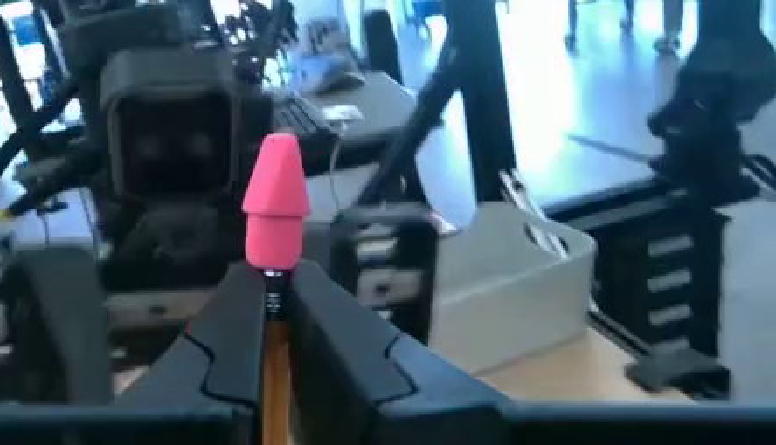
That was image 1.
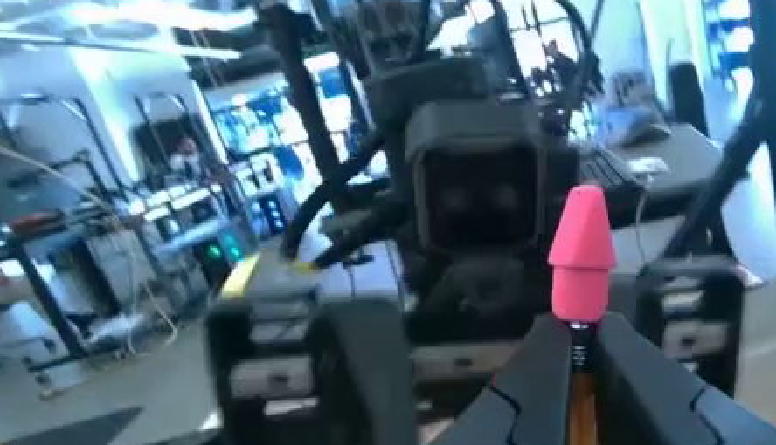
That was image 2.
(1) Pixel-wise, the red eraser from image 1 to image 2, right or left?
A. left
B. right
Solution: B.
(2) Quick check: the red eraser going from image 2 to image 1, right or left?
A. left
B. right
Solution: A.
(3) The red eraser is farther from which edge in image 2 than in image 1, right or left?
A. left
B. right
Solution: A.
